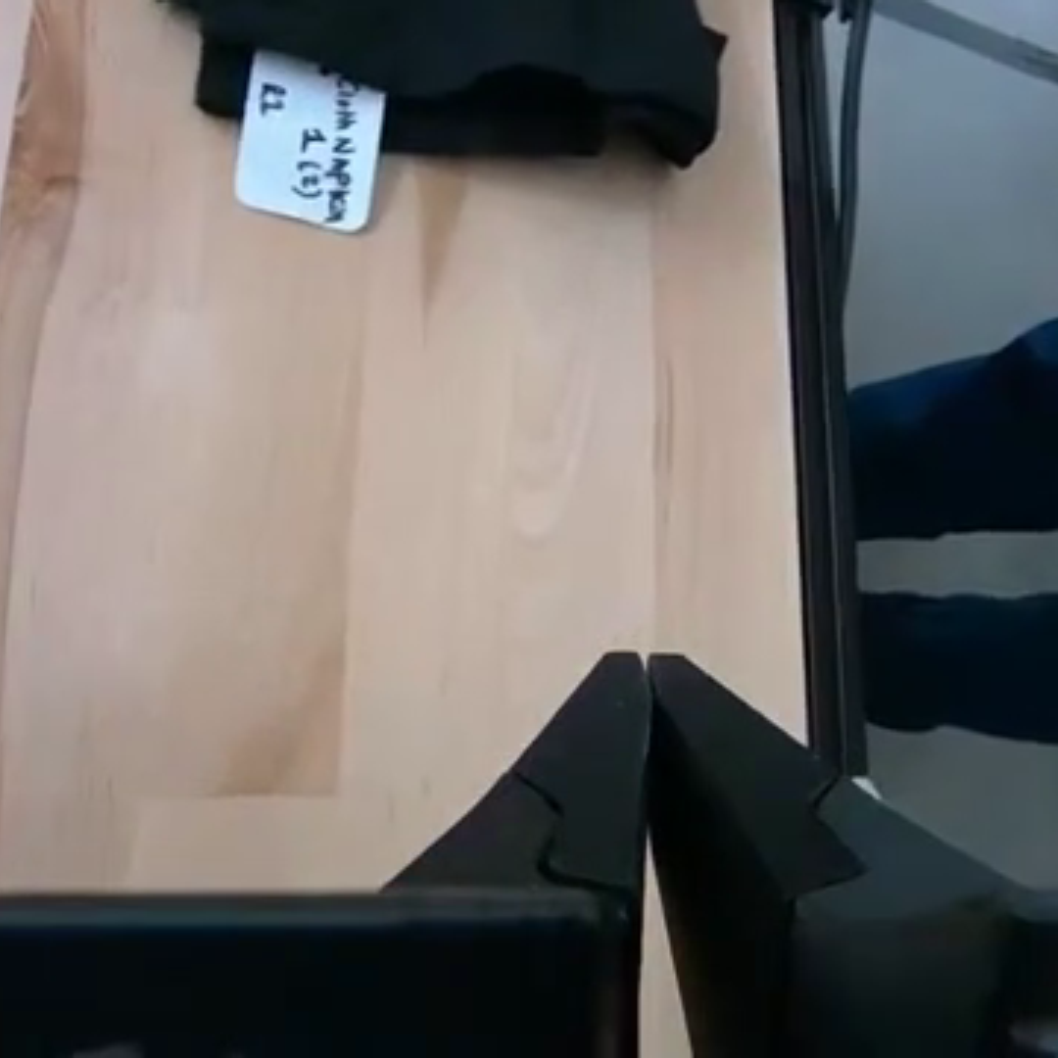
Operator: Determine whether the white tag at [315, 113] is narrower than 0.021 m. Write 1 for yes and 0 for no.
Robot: 0
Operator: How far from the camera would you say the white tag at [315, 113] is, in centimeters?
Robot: 25.5 cm
